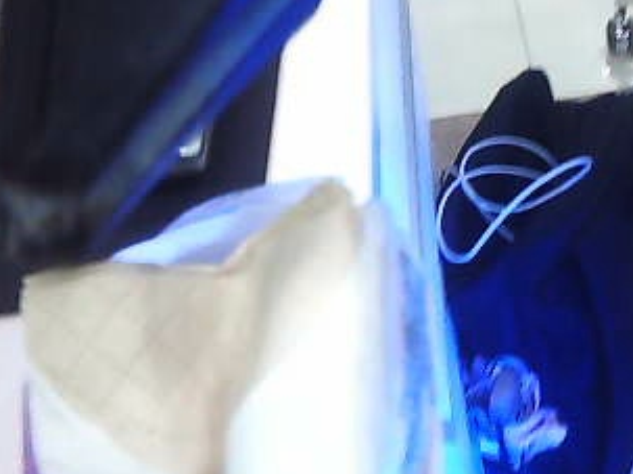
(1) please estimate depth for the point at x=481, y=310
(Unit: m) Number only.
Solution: 0.853
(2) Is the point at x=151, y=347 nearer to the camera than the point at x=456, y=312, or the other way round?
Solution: point at x=151, y=347
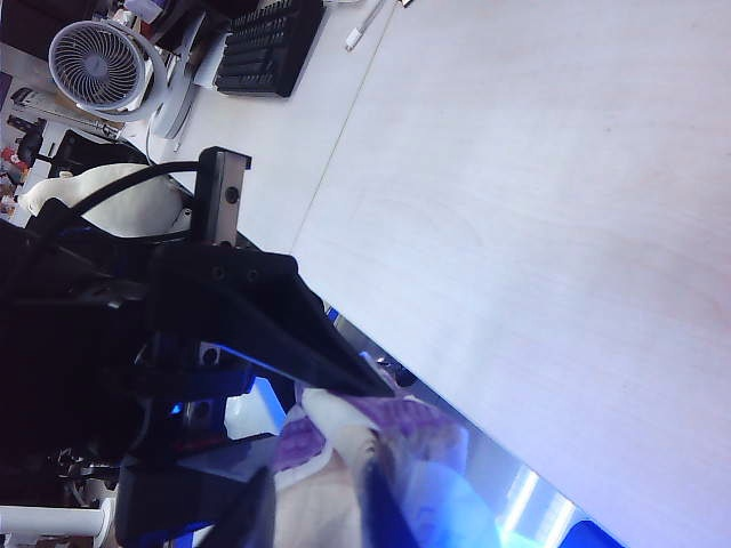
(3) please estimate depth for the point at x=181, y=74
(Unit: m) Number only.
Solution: 1.342
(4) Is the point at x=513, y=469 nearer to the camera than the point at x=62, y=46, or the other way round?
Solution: point at x=513, y=469
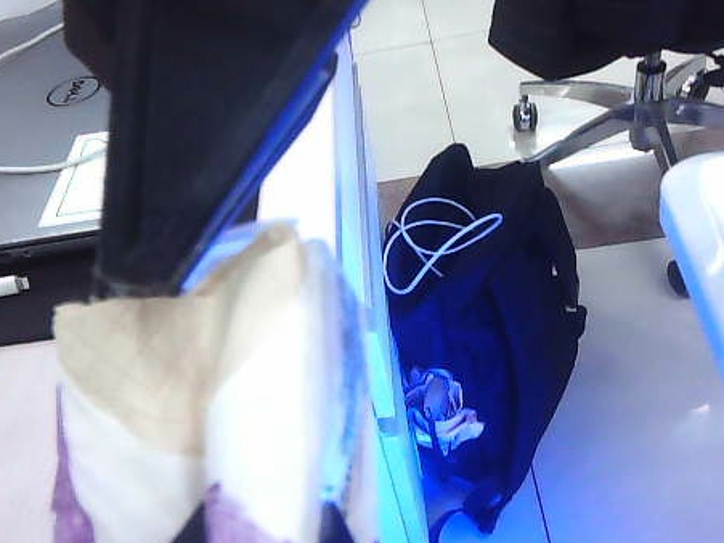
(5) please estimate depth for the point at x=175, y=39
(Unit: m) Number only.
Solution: 0.112
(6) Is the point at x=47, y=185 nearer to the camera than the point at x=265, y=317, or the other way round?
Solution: point at x=265, y=317
